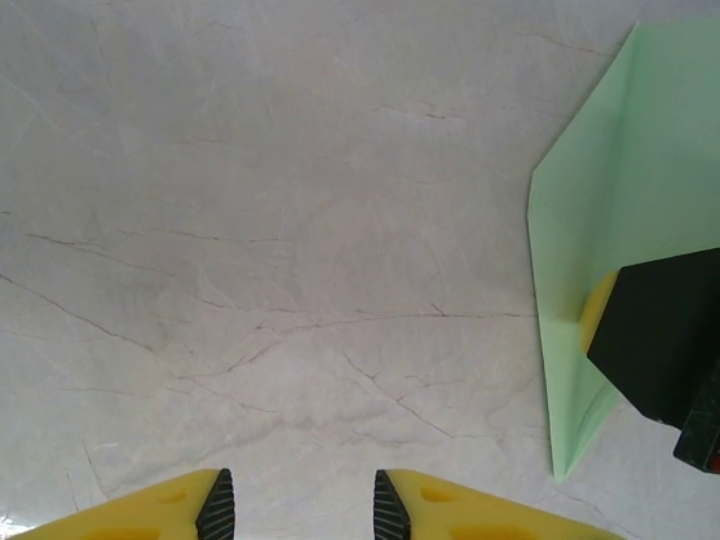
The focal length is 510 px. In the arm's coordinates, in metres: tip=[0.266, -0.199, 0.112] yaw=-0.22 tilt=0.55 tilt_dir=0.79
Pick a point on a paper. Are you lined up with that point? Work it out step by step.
Paper: pixel (626, 186)
Going straight down, the gripper lands at: (218, 403)
Error right in the image ≈ 0.186 m
Error up in the image ≈ 0.089 m
Image right, in the arm's axes = (cos(yaw), sin(yaw)) = (cos(-0.22), sin(-0.22)) = (0.976, -0.218)
Image up, in the arm's axes = (-sin(yaw), cos(yaw)) = (0.218, 0.976)
Move = error right × image right + error up × image up = 0.186 × (0.976, -0.218) + 0.089 × (0.218, 0.976) = (0.201, 0.046) m
New position = tip + move = (0.266, -0.199) + (0.201, 0.046) = (0.467, -0.153) m
Distance to move = √(0.201² + 0.046²) = 0.206 m
Lined up (within 0.02 m)? 0.206 ≥ 0.02, so no
